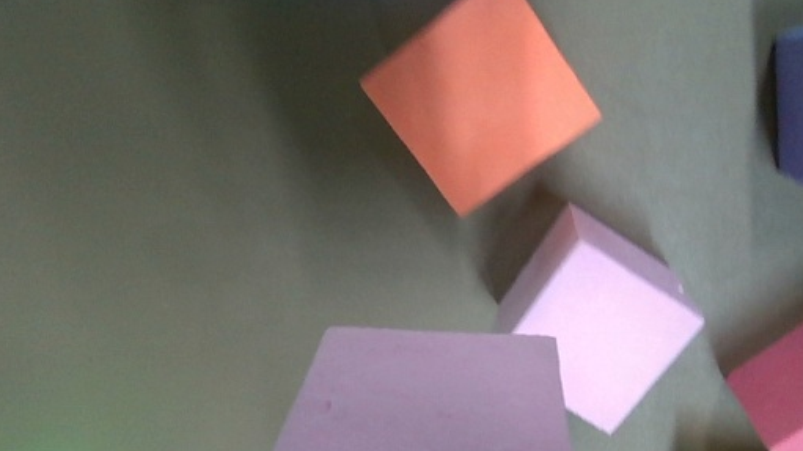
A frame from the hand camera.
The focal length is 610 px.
(1) Could you tell me the width of the orange block near (480,95) (inches)? Leave out the unit.
Solution: 2.4
(2) What's the range from the camera to the orange block near (480,95) (inches)? Leave out the unit.
Solution: 8.2
